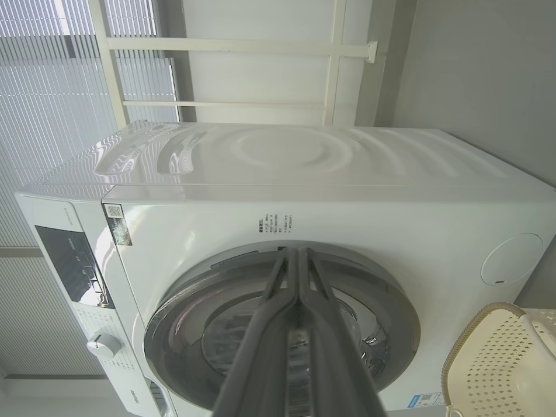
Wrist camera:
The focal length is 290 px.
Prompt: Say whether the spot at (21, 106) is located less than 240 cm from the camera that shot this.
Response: yes

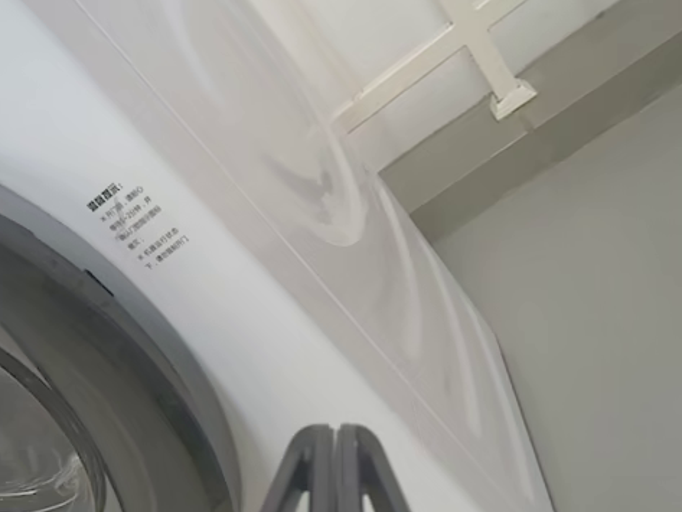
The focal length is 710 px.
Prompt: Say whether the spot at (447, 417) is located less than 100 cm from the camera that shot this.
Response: yes

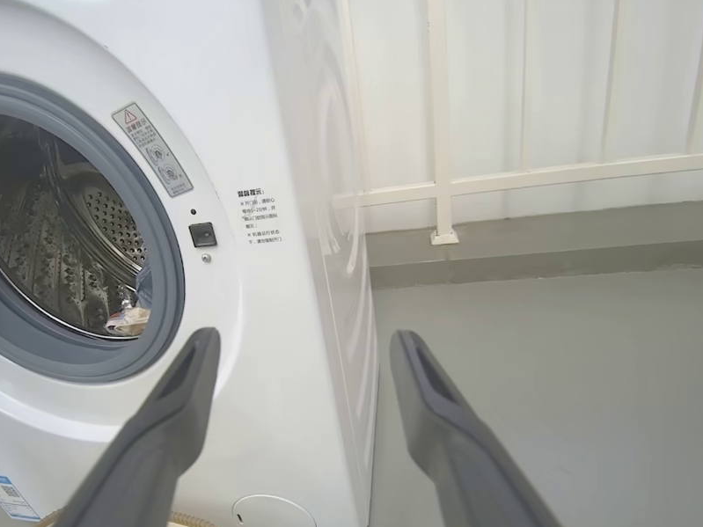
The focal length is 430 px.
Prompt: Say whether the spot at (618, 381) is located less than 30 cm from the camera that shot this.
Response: no

